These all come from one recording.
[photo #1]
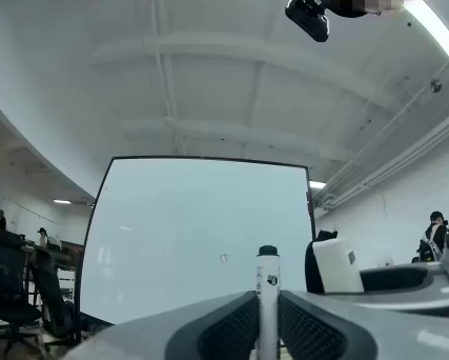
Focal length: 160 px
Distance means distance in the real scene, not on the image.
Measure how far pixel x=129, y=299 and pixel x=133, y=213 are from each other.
About 42.5 centimetres.
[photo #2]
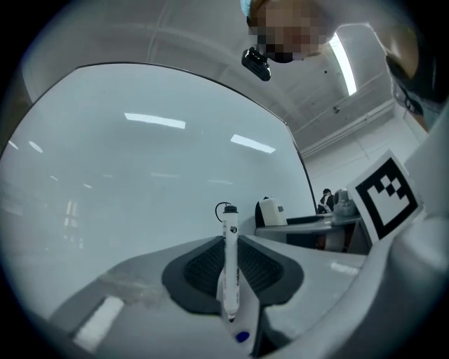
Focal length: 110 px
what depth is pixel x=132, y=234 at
About 9.8 centimetres.
